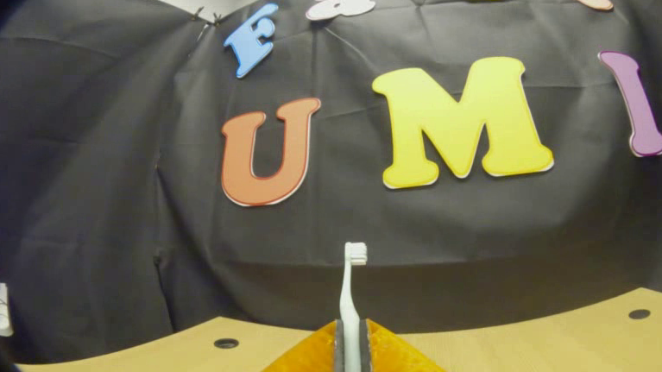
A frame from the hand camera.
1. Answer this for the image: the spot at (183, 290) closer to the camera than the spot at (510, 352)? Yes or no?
No
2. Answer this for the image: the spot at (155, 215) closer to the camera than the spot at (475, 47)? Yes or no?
No
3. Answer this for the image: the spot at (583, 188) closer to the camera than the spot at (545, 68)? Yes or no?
Yes
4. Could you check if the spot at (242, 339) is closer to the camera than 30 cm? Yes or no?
No
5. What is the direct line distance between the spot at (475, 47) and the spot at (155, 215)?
Close to 111.1 cm.
